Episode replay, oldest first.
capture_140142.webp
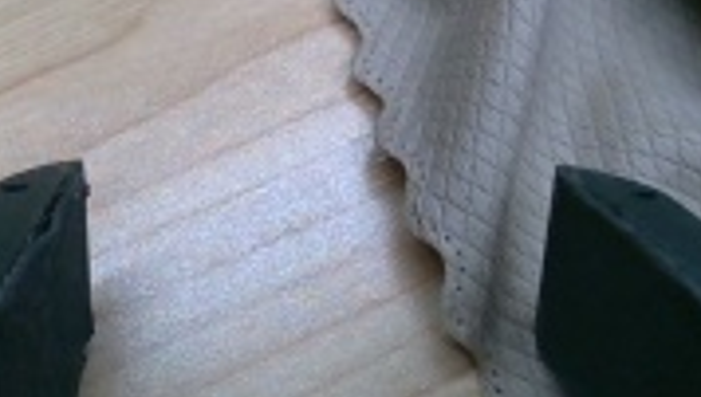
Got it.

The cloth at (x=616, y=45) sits 115 millimetres from the camera.
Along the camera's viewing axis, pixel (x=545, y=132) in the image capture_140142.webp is 106 millimetres out.
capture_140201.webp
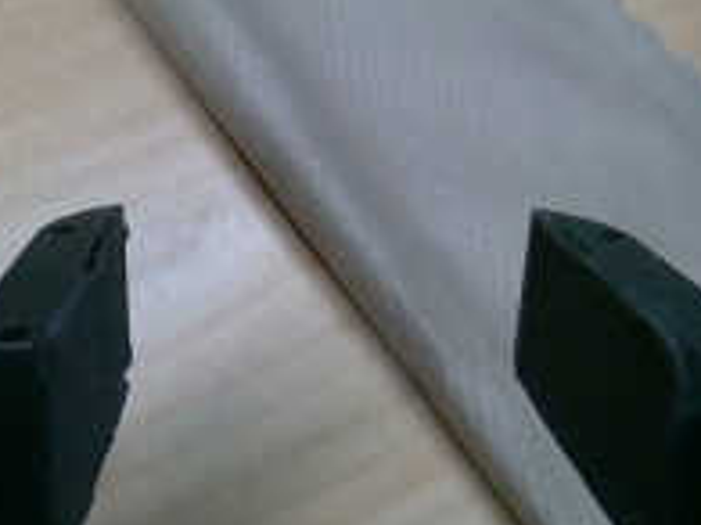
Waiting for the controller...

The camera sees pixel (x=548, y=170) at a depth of 179 millimetres.
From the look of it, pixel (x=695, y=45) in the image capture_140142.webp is 117 millimetres from the camera.
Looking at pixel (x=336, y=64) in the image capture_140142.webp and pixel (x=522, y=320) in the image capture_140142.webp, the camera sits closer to pixel (x=522, y=320) in the image capture_140142.webp.
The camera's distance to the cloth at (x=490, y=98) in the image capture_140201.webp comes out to 185 millimetres.
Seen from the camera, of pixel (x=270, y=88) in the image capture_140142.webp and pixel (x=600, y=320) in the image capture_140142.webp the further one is pixel (x=270, y=88) in the image capture_140142.webp.
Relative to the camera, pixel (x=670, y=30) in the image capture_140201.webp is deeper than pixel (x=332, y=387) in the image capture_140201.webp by 79 millimetres.
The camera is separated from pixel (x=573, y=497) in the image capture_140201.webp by 143 millimetres.
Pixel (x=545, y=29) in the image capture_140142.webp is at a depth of 110 millimetres.
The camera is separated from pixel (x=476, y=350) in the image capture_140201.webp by 152 millimetres.
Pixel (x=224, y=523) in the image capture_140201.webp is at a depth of 123 millimetres.
